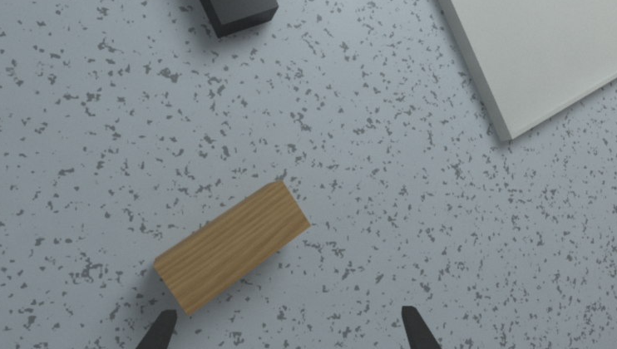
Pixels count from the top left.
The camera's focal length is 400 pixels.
Q1. State how much farther from the camera point (471, 27) is than the block at (230, 245).
A1. roughly 110 millimetres

Q2. Estimate the distance from the camera to point (68, 282).
A2. roughly 226 millimetres

Q3. please estimate depth for point (179, 126)
A3. roughly 253 millimetres

Q4. Does point (95, 79) appear deeper in the image than point (426, 199)? True or false?
A4. false

Q5. Find the distance between the block at (230, 245) and point (291, 108).
A5. roughly 106 millimetres

